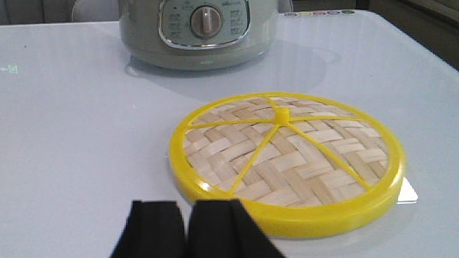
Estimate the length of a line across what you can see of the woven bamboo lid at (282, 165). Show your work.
Actual span ≈ 20.5 cm
Edge pixels: (172, 165), (404, 165)
Apparent span = 404 - 172 = 232 px
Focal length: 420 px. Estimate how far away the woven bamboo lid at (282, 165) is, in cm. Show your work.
Distance = focal length · actual span / apparent span = 420 · 20.5 / 232 = 37.1 cm
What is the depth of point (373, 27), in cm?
76.3
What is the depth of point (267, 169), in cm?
36.1
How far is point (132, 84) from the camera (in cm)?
59.5
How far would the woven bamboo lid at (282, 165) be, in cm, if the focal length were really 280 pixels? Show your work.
Distance = focal length · actual span / apparent span = 280 · 20.5 / 232 = 24.7 cm
